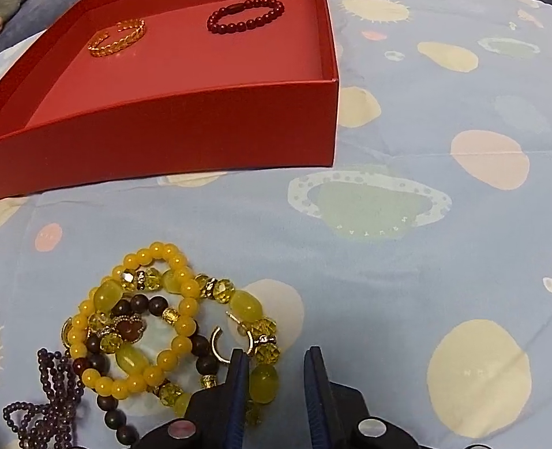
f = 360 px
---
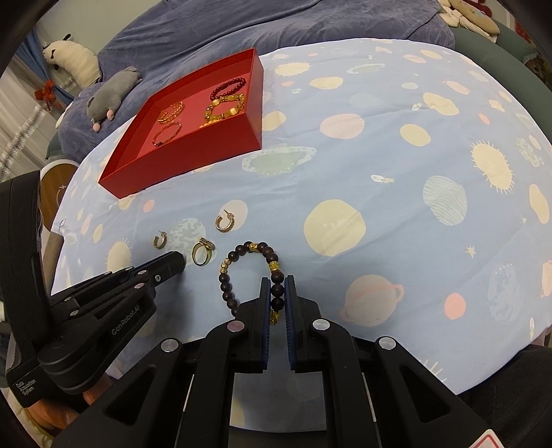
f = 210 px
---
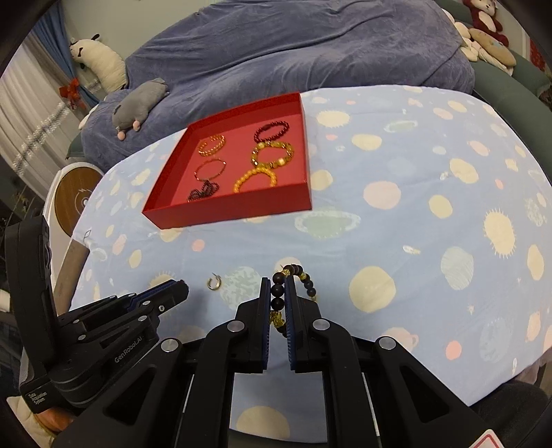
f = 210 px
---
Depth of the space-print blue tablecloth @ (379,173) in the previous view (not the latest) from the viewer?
6.4 in
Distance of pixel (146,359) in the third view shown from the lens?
2.0 in
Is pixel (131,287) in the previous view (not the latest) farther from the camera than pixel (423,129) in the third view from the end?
No
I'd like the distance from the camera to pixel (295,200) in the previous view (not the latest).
6.9 in
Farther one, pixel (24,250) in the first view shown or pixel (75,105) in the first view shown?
Pixel (75,105) in the first view shown
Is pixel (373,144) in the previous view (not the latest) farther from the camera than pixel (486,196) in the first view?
Yes
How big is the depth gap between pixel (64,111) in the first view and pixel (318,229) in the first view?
3.3 in
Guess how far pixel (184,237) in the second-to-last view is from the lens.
7.6 in
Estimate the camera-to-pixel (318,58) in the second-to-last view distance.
11.2 in
